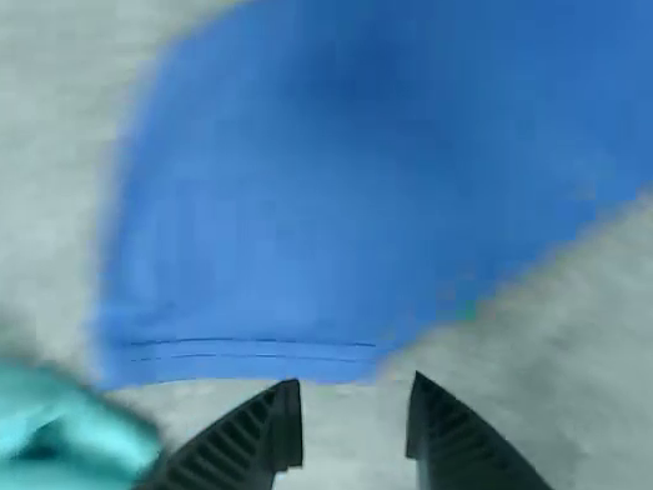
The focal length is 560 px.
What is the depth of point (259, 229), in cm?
24.1
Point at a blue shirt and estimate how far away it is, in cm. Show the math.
Pixel: (385, 186)
Endpoints: (119, 194), (636, 194)
Size in pixels = 636 − 119 = 517 px
Real size ≈ 21.3 cm
Depth = focal length × real size ÷ size in pixels = 560 × 21.3 ÷ 517 = 23.1 cm
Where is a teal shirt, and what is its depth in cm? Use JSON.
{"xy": [11, 461], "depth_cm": 23.7}
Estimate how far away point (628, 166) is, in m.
0.22
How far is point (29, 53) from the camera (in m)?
0.24
